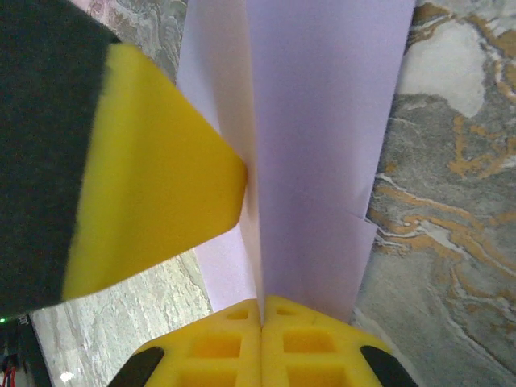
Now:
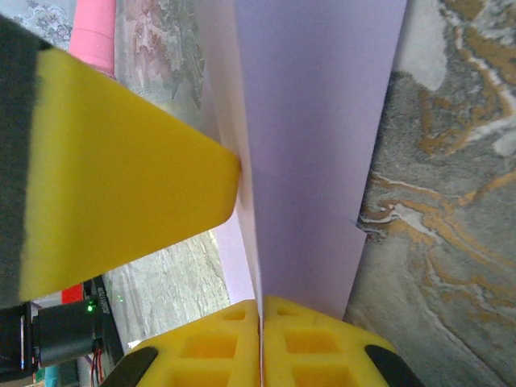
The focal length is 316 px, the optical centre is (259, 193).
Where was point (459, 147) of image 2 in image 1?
[493, 172]
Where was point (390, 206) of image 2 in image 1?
[415, 222]
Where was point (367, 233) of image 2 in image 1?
[387, 246]
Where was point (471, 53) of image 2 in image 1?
[509, 88]
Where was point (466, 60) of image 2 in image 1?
[504, 93]
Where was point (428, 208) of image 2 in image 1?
[457, 226]
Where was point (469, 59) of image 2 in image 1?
[508, 93]
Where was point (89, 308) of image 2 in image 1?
[2, 320]
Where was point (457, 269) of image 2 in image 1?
[484, 284]
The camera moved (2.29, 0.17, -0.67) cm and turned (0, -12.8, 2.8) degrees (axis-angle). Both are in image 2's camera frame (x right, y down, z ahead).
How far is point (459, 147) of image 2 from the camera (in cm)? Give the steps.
Same point in image 1: (493, 172)
Lens distortion: small
Corrected for the turn = (493, 172) rotated by (0, 12.8, -2.8) degrees = (625, 151)
Shift in x = 625 − 459 = 166 px
Pixels from centre = 625 − 259 = 366 px
Depth = (focal length × move right − pixels from centre × move ahead) ÷ shift = (316 × 2.29 − 366 × (-0.67)) ÷ 166 = (723.64 − (-245.22)) ÷ 166 = 968.86 ÷ 166 = 5.8 cm
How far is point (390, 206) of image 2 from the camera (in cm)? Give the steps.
Same point in image 1: (415, 222)
Lens distortion: small
Corrected for the turn = (415, 222) rotated by (0, 12.8, -2.8) degrees = (517, 216)
Shift in x = 517 − 390 = 127 px
Pixels from centre = 517 − 259 = 258 px
Depth = (focal length × move right − pixels from centre × move ahead) ÷ shift = (316 × 2.29 − 258 × (-0.67)) ÷ 127 = (723.64 − (-172.86)) ÷ 127 = 896.5 ÷ 127 = 7.1 cm
